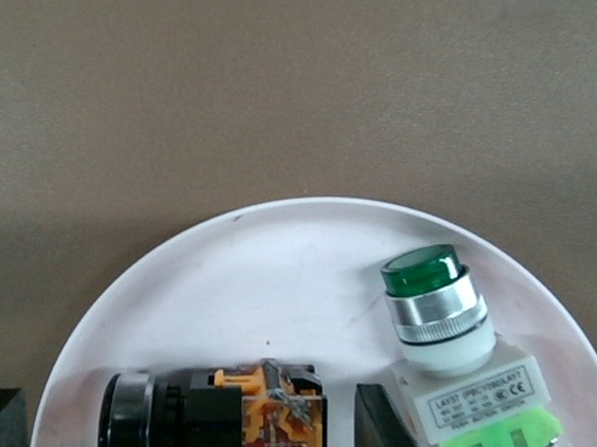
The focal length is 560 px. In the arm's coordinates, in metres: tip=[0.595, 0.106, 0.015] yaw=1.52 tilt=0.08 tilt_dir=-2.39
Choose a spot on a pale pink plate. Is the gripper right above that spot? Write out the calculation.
Pale pink plate: pixel (239, 269)
Going straight down, the gripper lands at: (193, 399)
Offset right in the image ≈ 0.013 m
Offset up in the image ≈ 0.034 m
Image right, in the arm's axes = (cos(yaw), sin(yaw)) = (cos(1.52), sin(1.52)) = (0.051, 0.999)
Image up, in the arm's axes = (-sin(yaw), cos(yaw)) = (-0.999, 0.051)
Move = offset right × image right + offset up × image up = 0.013 × (0.051, 0.999) + 0.034 × (-0.999, 0.051) = (-0.033, 0.015) m
New position = tip + move = (0.595, 0.106) + (-0.033, 0.015) = (0.562, 0.121) m
Length of the move = √((-0.033)² + 0.015²) = 0.036 m
Lined up (within 0.02 m)? 0.036 ≥ 0.02, so no
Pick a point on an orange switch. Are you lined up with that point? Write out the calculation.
Orange switch: pixel (239, 436)
Going straight down, the gripper lands at: (193, 399)
Offset right in the image ≈ 0.013 m
Offset up in the image ≈ -0.009 m
Image right, in the arm's axes = (cos(yaw), sin(yaw)) = (cos(1.52), sin(1.52)) = (0.051, 0.999)
Image up, in the arm's axes = (-sin(yaw), cos(yaw)) = (-0.999, 0.051)
Move = offset right × image right + offset up × image up = 0.013 × (0.051, 0.999) + (-0.009) × (-0.999, 0.051) = (0.010, 0.013) m
New position = tip + move = (0.595, 0.106) + (0.010, 0.013) = (0.605, 0.119) m
Length of the move = √(0.010² + 0.013²) = 0.016 m
Lined up (within 0.02 m)? 0.016 < 0.02, so yes
